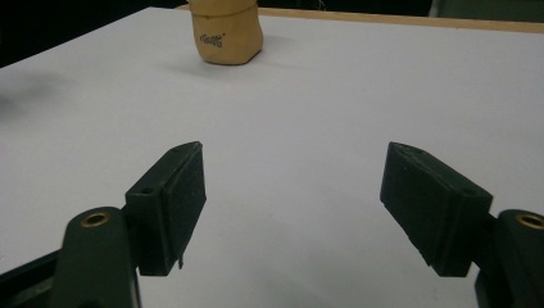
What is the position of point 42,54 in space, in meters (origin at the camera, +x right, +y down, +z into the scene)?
(-0.382, -0.166, 0.463)

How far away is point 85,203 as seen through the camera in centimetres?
20.1

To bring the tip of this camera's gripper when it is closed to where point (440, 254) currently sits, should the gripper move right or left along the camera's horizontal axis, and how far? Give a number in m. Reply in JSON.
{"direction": "right", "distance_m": 0.038}

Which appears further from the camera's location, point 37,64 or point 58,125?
point 37,64

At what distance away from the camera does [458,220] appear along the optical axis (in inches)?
2.80

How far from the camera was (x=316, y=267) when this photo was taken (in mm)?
144

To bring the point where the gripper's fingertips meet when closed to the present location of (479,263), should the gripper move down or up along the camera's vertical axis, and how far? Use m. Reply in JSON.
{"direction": "down", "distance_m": 0.022}

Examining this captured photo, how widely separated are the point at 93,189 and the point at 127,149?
4.5 centimetres

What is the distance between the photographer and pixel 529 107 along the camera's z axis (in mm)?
209

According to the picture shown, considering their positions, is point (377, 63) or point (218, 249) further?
point (377, 63)

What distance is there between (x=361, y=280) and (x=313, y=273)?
0.023m

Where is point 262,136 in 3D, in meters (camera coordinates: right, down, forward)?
(-0.007, -0.014, 0.229)

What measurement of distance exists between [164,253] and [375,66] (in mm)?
281

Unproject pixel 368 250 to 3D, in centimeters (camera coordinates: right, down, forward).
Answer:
(5.1, 5.1, 14.6)

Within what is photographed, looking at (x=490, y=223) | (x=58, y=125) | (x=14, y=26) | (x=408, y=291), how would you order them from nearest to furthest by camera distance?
(x=490, y=223) → (x=408, y=291) → (x=58, y=125) → (x=14, y=26)

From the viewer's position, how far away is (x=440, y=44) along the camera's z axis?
0.996 ft

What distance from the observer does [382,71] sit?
0.912ft

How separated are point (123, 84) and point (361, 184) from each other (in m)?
0.309

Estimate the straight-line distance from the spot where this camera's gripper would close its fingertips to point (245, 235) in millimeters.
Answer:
71

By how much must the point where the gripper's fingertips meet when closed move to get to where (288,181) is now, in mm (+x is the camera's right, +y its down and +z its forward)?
(2, 12, 77)

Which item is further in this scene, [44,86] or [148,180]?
[44,86]

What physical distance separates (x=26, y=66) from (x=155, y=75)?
256 mm

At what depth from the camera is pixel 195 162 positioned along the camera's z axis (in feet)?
0.298

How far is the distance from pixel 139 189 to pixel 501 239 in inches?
3.47

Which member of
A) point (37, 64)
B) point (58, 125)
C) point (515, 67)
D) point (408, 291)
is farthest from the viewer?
point (37, 64)

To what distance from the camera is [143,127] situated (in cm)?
26.4

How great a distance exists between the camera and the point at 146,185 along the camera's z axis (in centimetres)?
7.1
